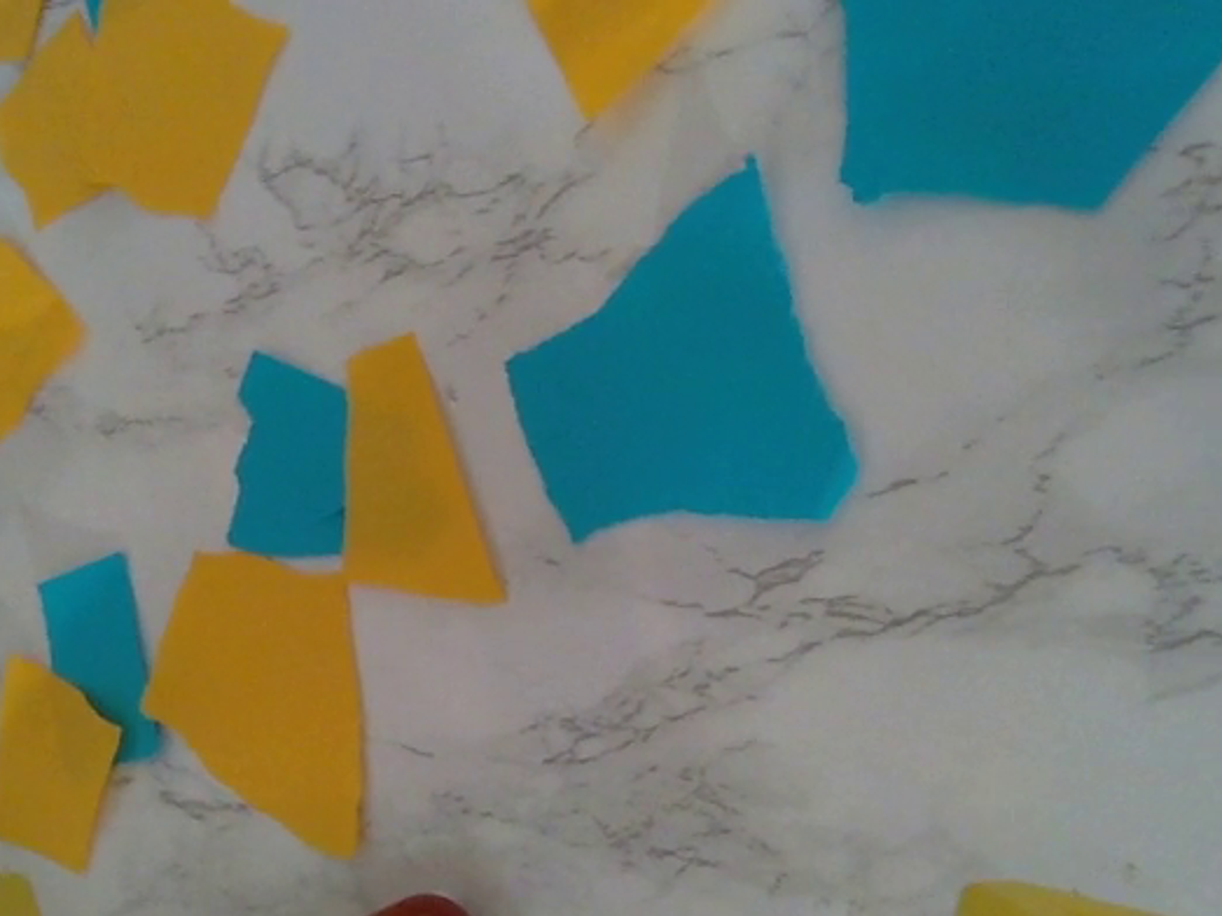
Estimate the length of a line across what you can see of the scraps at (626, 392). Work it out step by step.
Real span ≈ 6.1 cm
Edge pixels: (524, 427), (803, 333)
Apparent span = √((803 − 524)² + (427 − 333)²) = 294 px
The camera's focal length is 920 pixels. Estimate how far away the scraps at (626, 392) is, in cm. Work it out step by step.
Depth = focal length × real span ÷ apparent span = 920 × 6.1 ÷ 294 = 19.1 cm
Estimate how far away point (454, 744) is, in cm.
20.9
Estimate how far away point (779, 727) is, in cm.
18.1
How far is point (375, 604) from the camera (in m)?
0.22
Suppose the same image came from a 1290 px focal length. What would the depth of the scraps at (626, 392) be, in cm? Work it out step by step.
Depth = focal length × real span ÷ apparent span = 1290 × 6.1 ÷ 294 = 26.8 cm
